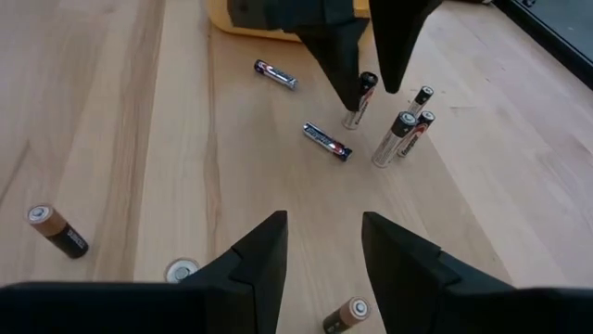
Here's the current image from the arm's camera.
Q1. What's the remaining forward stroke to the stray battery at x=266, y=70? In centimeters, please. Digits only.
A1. 19.1

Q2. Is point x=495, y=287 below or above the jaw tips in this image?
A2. below

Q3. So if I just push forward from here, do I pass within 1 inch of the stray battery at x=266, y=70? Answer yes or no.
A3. no

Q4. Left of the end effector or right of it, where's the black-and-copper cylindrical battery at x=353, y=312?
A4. right

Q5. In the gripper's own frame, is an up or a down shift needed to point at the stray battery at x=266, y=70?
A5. up

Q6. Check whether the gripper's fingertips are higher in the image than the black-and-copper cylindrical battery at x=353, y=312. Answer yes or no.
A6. yes

